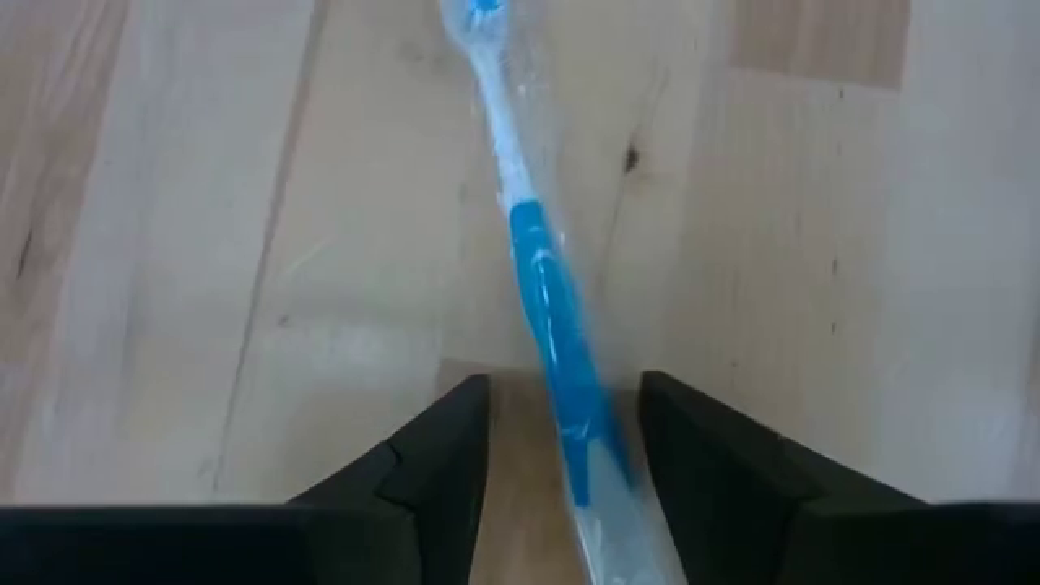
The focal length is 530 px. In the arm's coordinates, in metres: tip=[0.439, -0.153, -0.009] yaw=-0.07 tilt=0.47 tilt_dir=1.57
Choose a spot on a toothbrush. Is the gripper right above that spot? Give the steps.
Toothbrush: pixel (605, 502)
Going straight down, the gripper lands at: (571, 389)
Offset right in the image ≈ 0.006 m
Offset up in the image ≈ -0.022 m
Image right, in the arm's axes = (cos(yaw), sin(yaw)) = (cos(-0.07), sin(-0.07)) = (0.998, -0.070)
Image up, in the arm's axes = (-sin(yaw), cos(yaw)) = (0.070, 0.998)
Move = offset right × image right + offset up × image up = 0.006 × (0.998, -0.070) + (-0.022) × (0.070, 0.998) = (0.004, -0.022) m
Goal = tip + move = (0.439, -0.153) + (0.004, -0.022) = (0.443, -0.175) m
Distance to move = √(0.004² + (-0.022)²) = 0.022 m
Lined up (within 0.02 m)? 0.022 ≥ 0.02, so no
